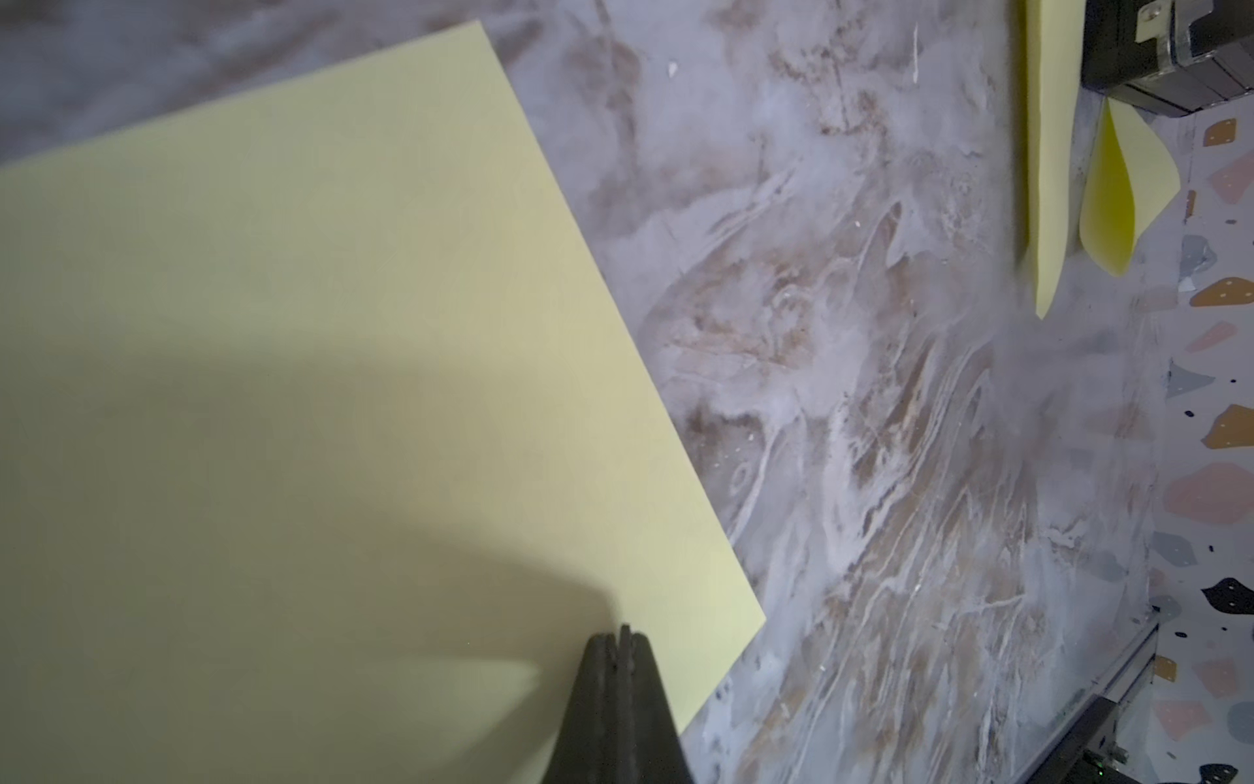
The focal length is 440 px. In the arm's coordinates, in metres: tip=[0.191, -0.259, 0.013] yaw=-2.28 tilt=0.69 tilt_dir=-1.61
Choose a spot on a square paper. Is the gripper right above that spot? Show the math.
Square paper: at (305, 374)
Spot straight below the gripper: (611, 641)
Offset right in the picture ≈ -0.054 m
Offset up in the picture ≈ 0.057 m
Picture right, in the arm's axes = (cos(yaw), sin(yaw)) = (cos(-2.28), sin(-2.28)) = (-0.651, -0.759)
Picture up, in the arm's axes = (-sin(yaw), cos(yaw)) = (0.759, -0.651)
Move = offset right · picture right + offset up · picture up = -0.054 · (-0.651, -0.759) + 0.057 · (0.759, -0.651) = (0.078, 0.004) m
Target = tip + move = (0.191, -0.259) + (0.078, 0.004) = (0.269, -0.255) m
Distance to move = √(0.078² + 0.004²) = 0.078 m
Lined up (within 0.02 m)? 0.078 ≥ 0.02, so no
